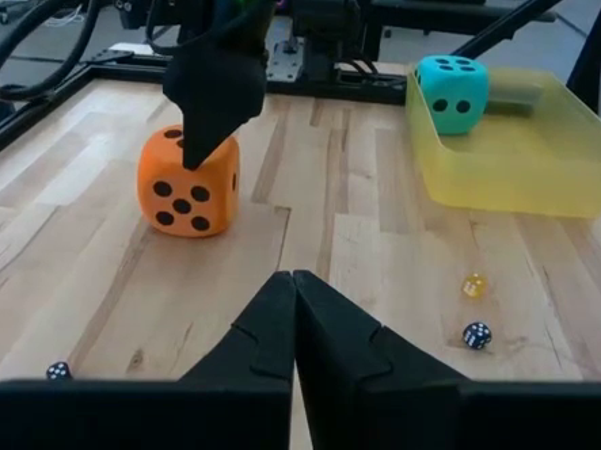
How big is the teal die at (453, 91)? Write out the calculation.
Actual span ≈ 9.7 cm
Opposite edges: (453, 56), (453, 133)
Span in the image = 133 − 56 = 77 px
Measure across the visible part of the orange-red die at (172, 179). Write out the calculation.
Actual span ≈ 8.5 cm
Opposite edges: (137, 178), (236, 183)
Span in the image = √((236 − 137)² + (183 − 178)²) = 99 px
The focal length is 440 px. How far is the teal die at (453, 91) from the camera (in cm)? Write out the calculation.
Distance = focal length × actual span / span in the image = 440 × 9.7 / 77 = 55.4 cm
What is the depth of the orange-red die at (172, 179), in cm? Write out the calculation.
Distance = focal length × actual span / span in the image = 440 × 8.5 / 99 = 37.8 cm
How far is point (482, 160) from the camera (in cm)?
41.0
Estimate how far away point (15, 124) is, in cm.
56.2
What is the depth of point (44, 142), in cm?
54.6
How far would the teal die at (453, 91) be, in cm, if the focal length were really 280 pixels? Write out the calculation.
Distance = focal length × actual span / span in the image = 280 × 9.7 / 77 = 35.3 cm
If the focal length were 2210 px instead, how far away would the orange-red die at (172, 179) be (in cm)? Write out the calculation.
Distance = focal length × actual span / span in the image = 2210 × 8.5 / 99 = 189.7 cm
